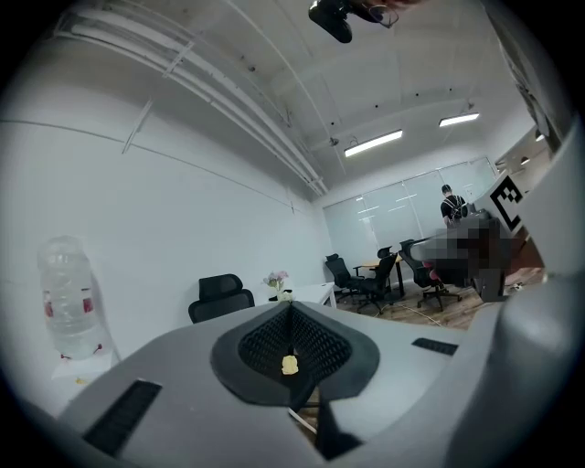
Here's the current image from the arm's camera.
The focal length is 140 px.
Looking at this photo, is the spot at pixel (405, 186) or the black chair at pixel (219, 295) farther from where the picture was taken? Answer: Probably the spot at pixel (405, 186).
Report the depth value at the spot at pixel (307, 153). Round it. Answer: That's 267 cm.
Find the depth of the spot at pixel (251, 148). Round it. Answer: About 197 cm.
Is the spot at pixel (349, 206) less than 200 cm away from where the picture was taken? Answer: no
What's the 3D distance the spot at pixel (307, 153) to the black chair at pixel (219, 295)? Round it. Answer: They're about 295 cm apart.
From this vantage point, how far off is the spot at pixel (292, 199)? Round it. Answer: About 275 cm.
